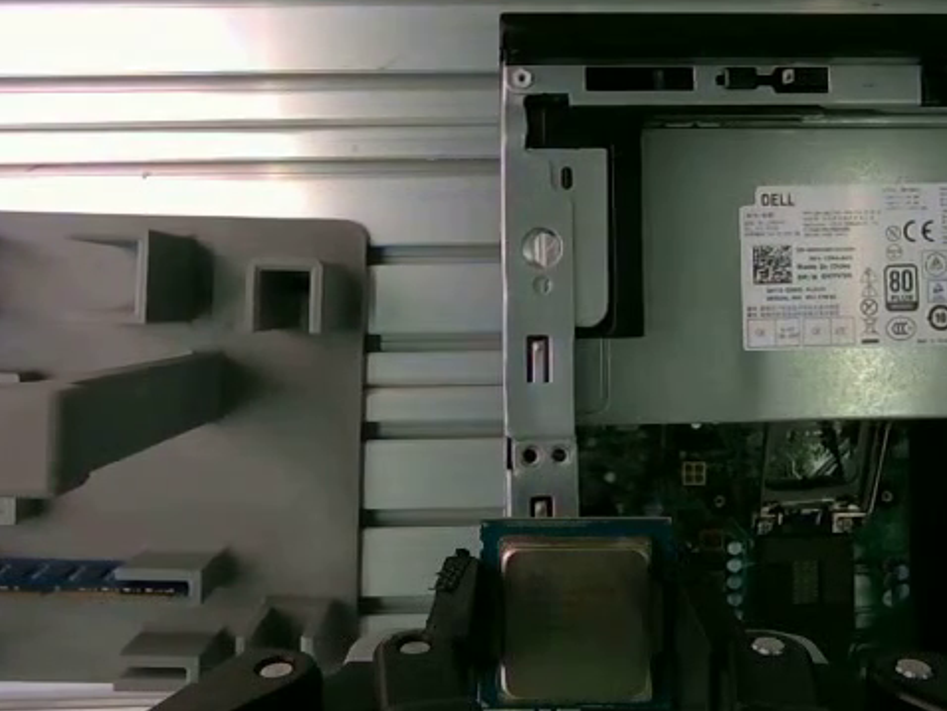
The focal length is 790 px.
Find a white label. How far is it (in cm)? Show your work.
Position in the image: (924, 262)
Endpoints: (884, 187), (888, 346)
Span in the image = √((888 - 884)² + (346 - 187)²) = 159 px
Real span ≈ 4.1 cm
Distance = focal length × real span / span in the image = 790 × 4.1 / 159 = 20.4 cm
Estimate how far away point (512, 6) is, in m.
0.361
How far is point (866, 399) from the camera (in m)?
0.203
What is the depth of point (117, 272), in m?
0.347
